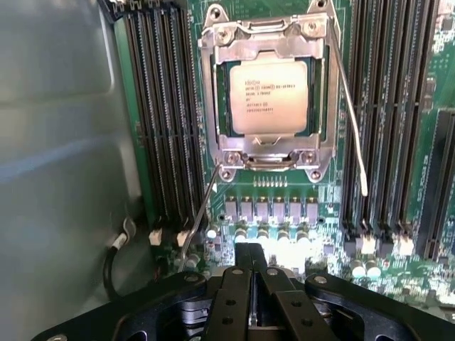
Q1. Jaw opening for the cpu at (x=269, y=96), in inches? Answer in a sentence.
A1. The cpu at (x=269, y=96) has a width of 1.7 in.

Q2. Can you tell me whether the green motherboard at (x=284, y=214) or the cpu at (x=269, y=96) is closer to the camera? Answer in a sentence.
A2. Of the green motherboard at (x=284, y=214) and the cpu at (x=269, y=96), the lower depth value goes to the cpu.

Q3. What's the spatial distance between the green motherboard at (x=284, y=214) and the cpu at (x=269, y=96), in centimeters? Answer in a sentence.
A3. The vector from the green motherboard at (x=284, y=214) to the cpu at (x=269, y=96) has a length of 7.5 cm.

